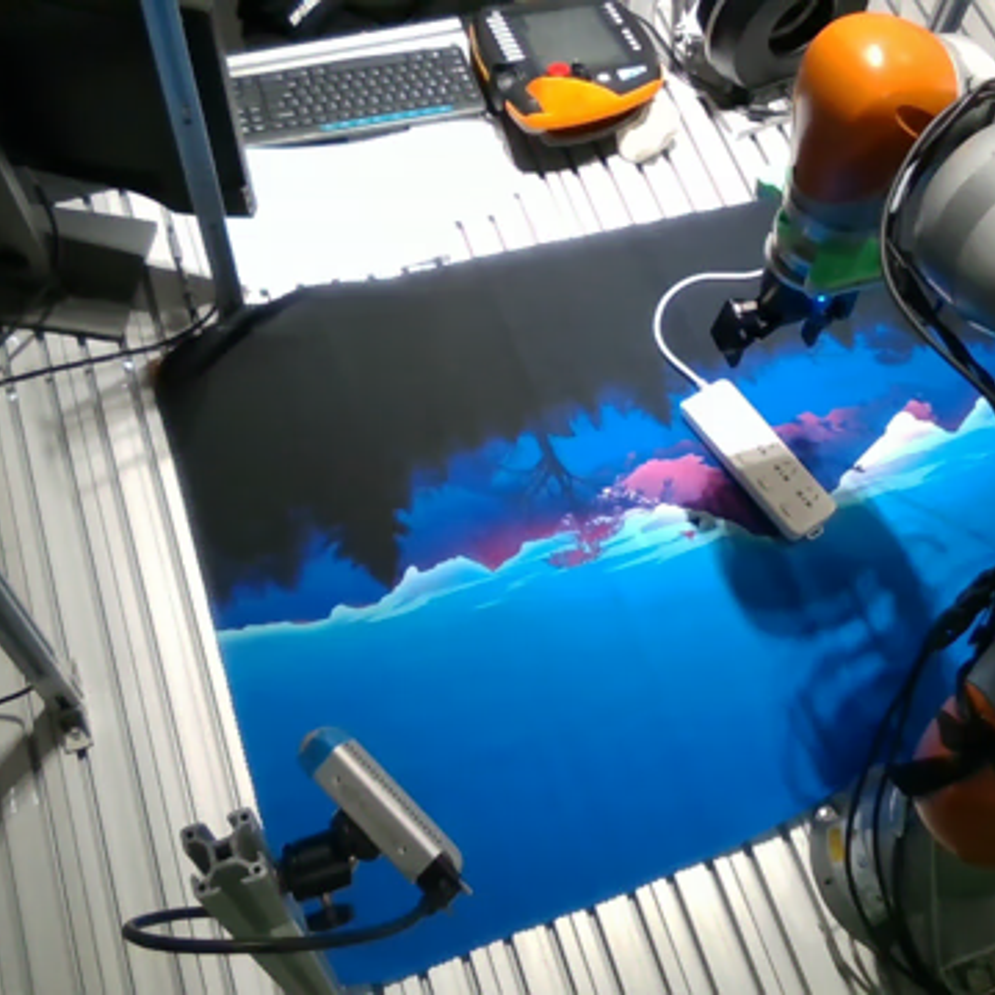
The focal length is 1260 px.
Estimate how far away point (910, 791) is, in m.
1.00
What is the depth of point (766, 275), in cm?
122.2
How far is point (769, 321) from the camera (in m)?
1.26
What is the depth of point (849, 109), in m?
0.96
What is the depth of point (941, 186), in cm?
88.3
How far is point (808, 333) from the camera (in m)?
1.34
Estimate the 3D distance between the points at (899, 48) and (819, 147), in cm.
9.7
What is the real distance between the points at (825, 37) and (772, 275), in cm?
27.4
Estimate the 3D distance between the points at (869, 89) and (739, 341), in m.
0.37
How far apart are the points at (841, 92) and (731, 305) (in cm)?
31.0
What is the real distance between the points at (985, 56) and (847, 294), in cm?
30.9
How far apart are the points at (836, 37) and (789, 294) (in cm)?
28.6
